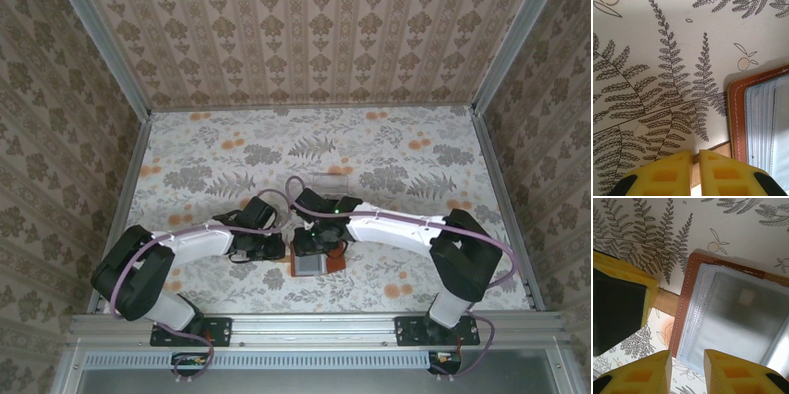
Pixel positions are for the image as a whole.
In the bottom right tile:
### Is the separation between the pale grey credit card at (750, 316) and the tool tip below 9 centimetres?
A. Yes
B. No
A.

